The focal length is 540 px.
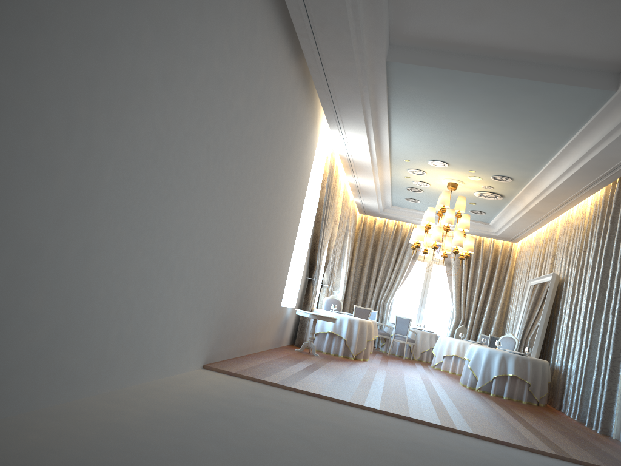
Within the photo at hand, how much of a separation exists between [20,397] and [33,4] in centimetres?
217

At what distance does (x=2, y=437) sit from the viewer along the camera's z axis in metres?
2.74

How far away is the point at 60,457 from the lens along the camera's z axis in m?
2.65

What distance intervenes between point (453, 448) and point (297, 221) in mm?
5413

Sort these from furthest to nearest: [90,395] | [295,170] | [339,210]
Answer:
[339,210], [295,170], [90,395]

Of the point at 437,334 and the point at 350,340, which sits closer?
the point at 350,340

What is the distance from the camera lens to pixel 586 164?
8652 millimetres

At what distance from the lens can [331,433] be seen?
14.4ft

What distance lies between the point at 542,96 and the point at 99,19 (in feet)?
19.7

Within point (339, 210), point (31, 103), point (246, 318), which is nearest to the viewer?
point (31, 103)

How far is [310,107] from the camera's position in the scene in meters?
8.86

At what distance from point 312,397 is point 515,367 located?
5556 mm

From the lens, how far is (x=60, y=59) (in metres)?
2.93

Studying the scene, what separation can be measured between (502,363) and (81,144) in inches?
351

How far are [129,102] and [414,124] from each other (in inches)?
256

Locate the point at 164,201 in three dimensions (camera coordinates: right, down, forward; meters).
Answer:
(-1.20, -0.26, 4.44)

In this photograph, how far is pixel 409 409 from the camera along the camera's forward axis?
626cm

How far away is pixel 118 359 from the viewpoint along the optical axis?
4.19 m

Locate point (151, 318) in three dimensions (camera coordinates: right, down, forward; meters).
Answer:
(-1.37, 0.73, 4.61)

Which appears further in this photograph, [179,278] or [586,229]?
[586,229]

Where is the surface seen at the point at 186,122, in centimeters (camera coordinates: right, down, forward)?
(-105, -94, 455)

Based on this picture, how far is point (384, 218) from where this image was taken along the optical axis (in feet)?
57.2
